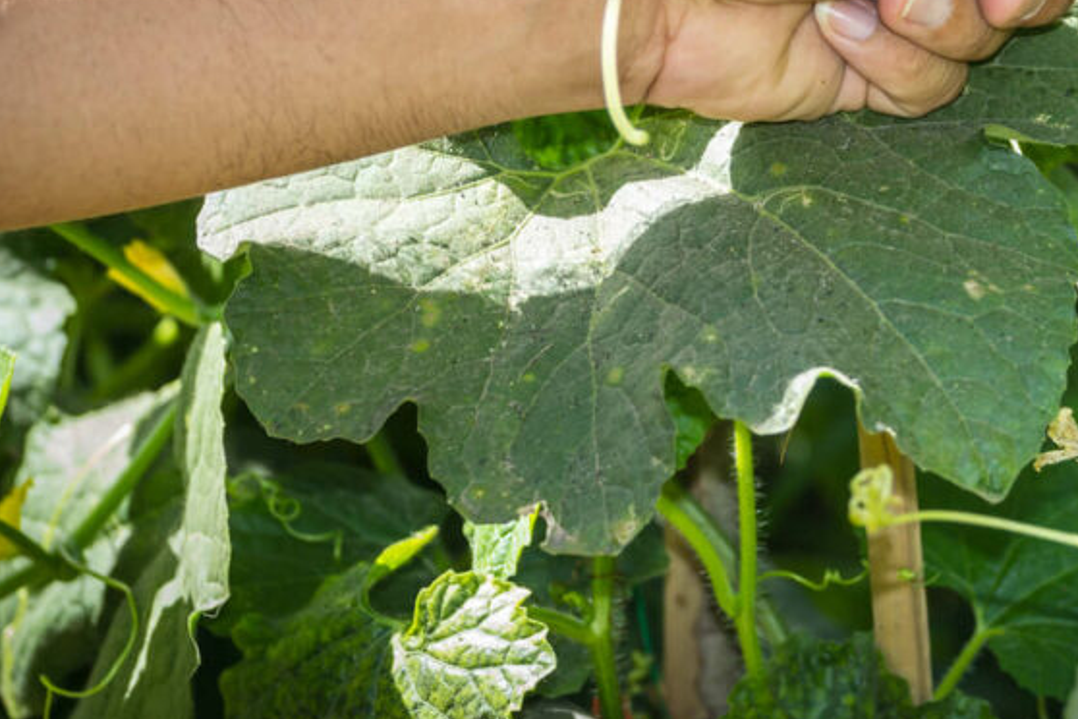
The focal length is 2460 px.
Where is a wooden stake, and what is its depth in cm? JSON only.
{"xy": [899, 573], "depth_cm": 71.8}
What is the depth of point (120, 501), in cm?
86.4
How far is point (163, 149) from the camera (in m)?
0.703
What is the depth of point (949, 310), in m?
0.689
